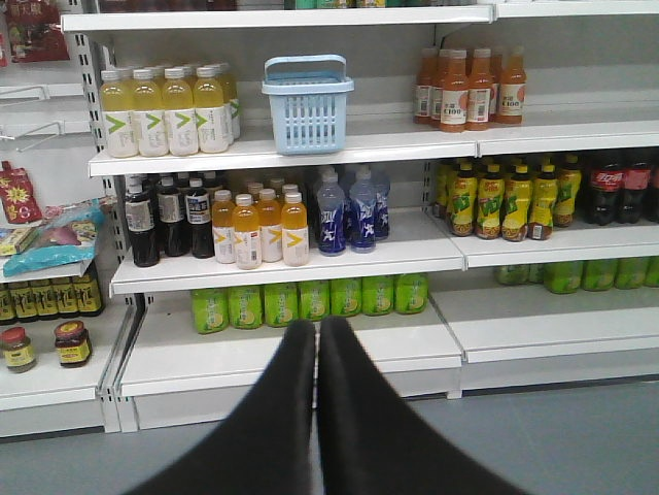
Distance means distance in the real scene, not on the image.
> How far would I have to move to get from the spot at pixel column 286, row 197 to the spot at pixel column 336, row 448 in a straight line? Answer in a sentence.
Measured in 3D, the distance from the spot at pixel column 286, row 197 to the spot at pixel column 336, row 448 is 1.15 m.
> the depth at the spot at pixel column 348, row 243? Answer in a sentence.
Looking through the camera, the spot at pixel column 348, row 243 is about 1.38 m away.
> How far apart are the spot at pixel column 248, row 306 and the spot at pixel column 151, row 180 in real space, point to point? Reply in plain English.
Straight-line distance, the spot at pixel column 248, row 306 to the spot at pixel column 151, row 180: 0.43 m.
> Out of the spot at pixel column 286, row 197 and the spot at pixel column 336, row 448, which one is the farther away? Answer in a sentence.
For the spot at pixel column 286, row 197 versus the spot at pixel column 336, row 448, the deeper object is the spot at pixel column 286, row 197.
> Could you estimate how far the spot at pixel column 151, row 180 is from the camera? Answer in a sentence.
The scene depth at the spot at pixel column 151, row 180 is 1.30 m.
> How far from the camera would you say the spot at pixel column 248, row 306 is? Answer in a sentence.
The spot at pixel column 248, row 306 is at a depth of 1.44 m.
